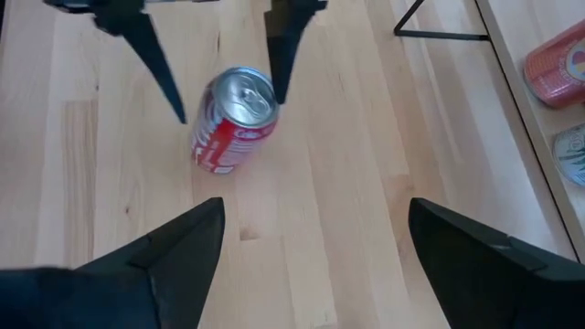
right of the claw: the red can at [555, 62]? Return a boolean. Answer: True
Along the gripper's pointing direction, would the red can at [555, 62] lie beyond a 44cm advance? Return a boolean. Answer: False
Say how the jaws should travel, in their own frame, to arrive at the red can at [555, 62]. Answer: Right by 22.4cm, up by 4.9cm and forward by 18.4cm
